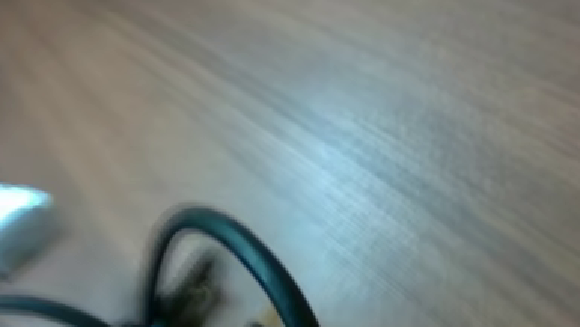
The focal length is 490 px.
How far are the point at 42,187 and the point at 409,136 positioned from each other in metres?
0.282

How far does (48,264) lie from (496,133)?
0.305 m

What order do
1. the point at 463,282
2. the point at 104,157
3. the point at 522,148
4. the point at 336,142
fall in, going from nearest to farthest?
1. the point at 463,282
2. the point at 522,148
3. the point at 336,142
4. the point at 104,157

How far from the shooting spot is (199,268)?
294 mm

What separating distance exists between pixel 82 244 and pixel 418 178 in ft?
0.759

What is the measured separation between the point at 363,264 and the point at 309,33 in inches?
6.96

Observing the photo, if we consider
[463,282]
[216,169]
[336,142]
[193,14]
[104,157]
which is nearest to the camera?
[463,282]

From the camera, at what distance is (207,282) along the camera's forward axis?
0.943 ft

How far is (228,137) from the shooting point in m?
0.335

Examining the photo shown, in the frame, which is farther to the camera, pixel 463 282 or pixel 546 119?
pixel 546 119

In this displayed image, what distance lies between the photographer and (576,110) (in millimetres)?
248

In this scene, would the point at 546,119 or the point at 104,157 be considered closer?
the point at 546,119

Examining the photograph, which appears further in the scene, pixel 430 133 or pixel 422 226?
pixel 430 133

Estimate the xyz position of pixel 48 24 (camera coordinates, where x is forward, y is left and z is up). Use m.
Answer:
(0.501, 0.237, 0.137)

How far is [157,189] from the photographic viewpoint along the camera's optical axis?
1.108ft

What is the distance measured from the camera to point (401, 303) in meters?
0.236

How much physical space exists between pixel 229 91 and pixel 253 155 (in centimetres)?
6.3

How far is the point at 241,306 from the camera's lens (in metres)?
0.271

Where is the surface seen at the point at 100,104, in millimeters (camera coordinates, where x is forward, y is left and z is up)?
(407, 153, 47)

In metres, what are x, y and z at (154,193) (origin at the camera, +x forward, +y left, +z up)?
(0.337, 0.091, -0.021)

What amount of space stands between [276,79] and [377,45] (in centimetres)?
7.2

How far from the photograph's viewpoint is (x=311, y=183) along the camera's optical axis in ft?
0.956

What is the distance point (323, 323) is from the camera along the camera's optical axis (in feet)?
0.813
